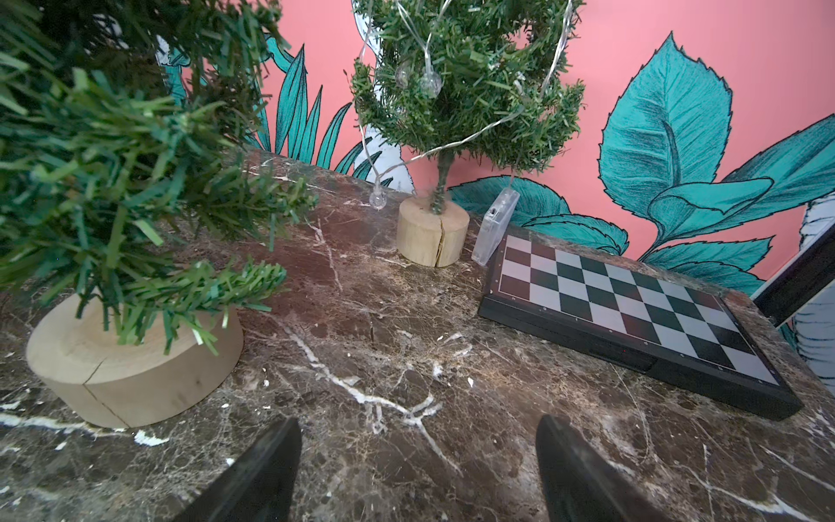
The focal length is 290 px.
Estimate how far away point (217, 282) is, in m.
0.14
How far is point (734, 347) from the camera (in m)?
0.29
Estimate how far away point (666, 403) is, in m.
0.27
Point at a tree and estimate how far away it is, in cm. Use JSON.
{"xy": [500, 71], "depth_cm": 21.1}
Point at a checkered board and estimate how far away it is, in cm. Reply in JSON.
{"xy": [659, 312], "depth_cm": 32.2}
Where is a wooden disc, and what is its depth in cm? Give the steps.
Location: (430, 234)
Edge pixels: (397, 228), (465, 237)
Size in the image = √((465 - 397)² + (237 - 228)²) = 69 px
Actual size ≈ 8.8 cm
Distance = focal length × actual size / size in the image = 290 × 8.8 / 69 = 37.0 cm
